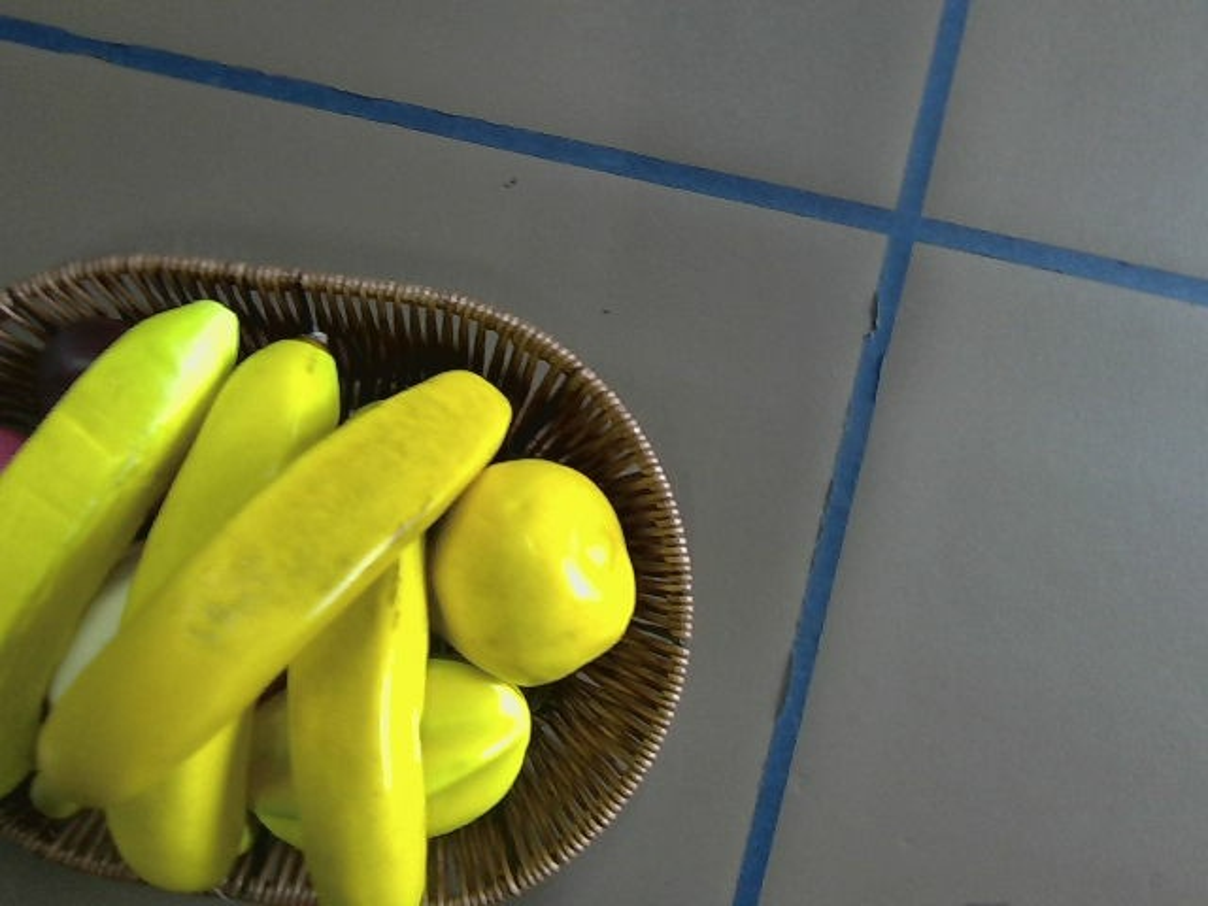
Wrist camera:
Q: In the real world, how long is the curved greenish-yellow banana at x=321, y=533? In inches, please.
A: 6.7 inches
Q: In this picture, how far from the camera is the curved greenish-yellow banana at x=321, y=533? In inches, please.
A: 9.2 inches
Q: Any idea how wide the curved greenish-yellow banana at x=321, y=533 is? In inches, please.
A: 1.4 inches
